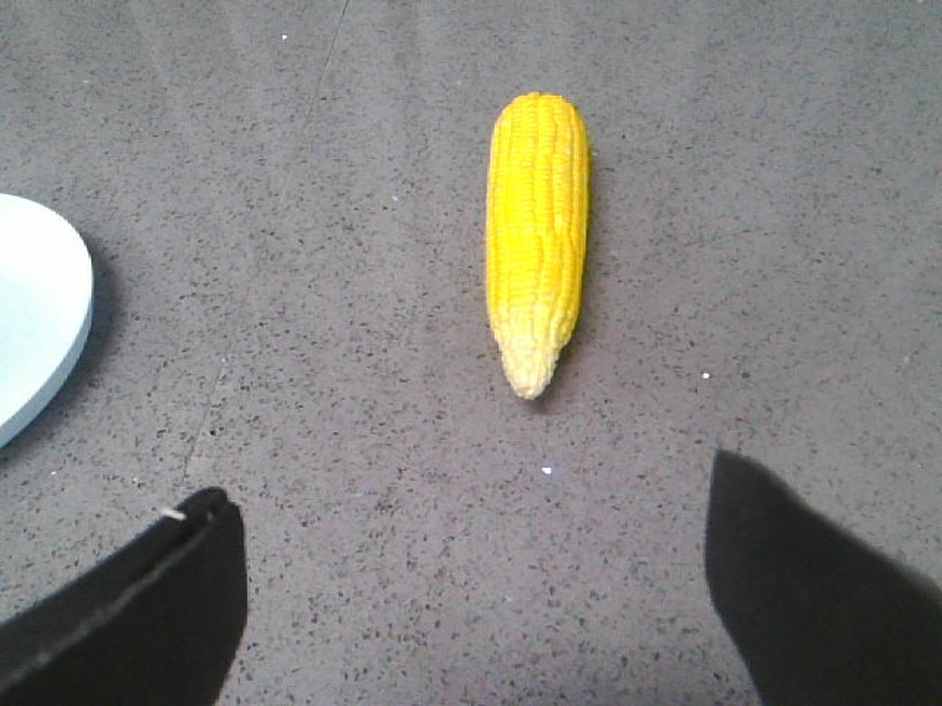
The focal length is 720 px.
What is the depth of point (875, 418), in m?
0.310
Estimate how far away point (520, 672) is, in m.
0.250
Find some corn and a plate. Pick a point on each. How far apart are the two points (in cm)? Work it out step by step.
Corn: at (537, 177), depth: about 34.3 cm
Plate: at (44, 256), depth: about 36.7 cm
Gap in the image plane: about 24.8 cm
Depth gap = 36.7 - 34.3 = 2.4 cm
Straight-line distance = sqrt(gap in the image plane^2 + depth gap^2) = sqrt(24.8^2 + 2.4^2) = 24.9 cm
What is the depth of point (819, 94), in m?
0.458
